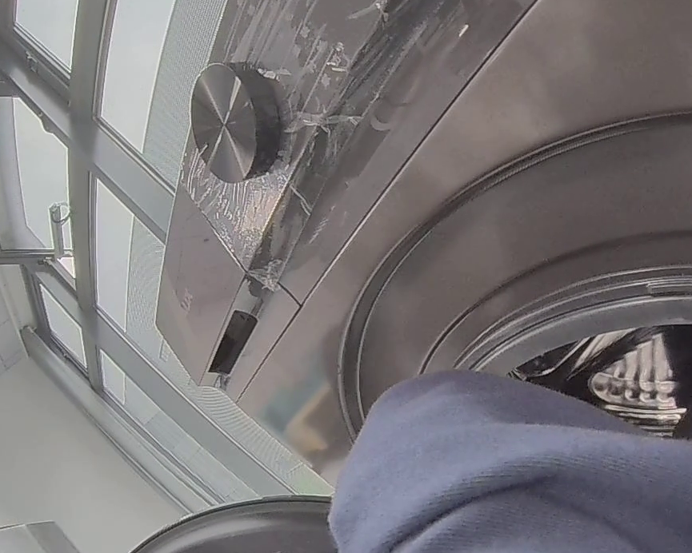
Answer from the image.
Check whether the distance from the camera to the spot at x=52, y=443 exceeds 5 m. Nope
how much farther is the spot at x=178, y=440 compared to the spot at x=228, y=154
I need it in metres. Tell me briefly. Roughly 2.99 m.
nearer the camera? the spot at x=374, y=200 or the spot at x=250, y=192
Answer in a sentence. It's the spot at x=374, y=200.
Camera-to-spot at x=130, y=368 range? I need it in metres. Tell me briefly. Approximately 2.55 m.
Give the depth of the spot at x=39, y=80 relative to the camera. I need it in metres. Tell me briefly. Depth: 1.55 m.
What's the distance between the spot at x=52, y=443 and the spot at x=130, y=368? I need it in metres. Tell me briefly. roughly 1.54 m
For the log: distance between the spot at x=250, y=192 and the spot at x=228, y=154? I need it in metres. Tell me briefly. Somewhere around 0.03 m.
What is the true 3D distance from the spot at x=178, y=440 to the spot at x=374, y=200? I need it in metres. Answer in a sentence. My estimate is 3.61 m.
